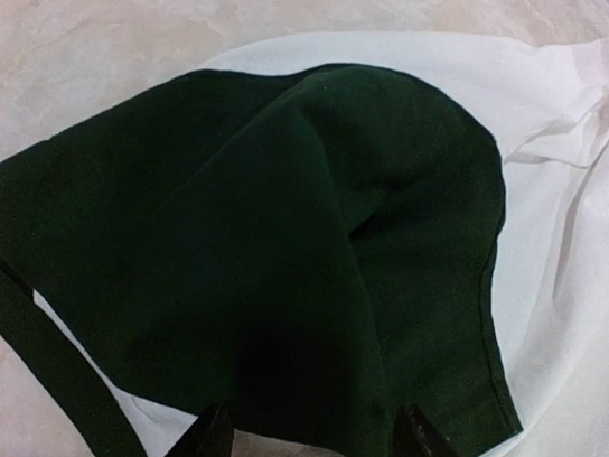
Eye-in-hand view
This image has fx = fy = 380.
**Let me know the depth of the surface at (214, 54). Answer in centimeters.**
19 centimeters

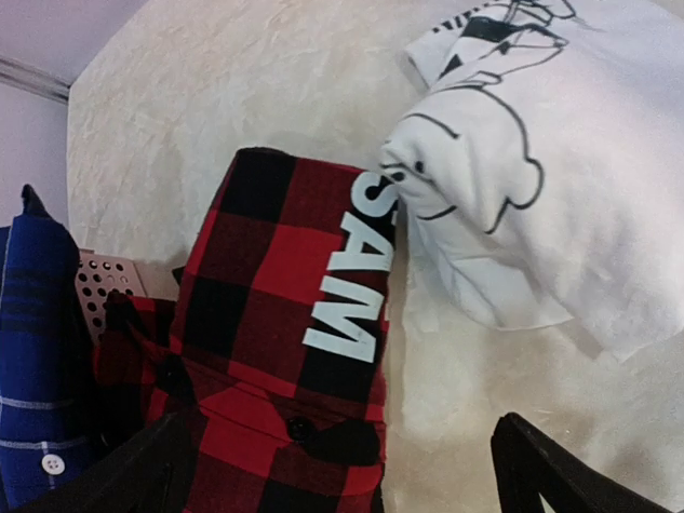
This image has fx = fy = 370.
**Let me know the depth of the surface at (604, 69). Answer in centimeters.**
12 centimeters

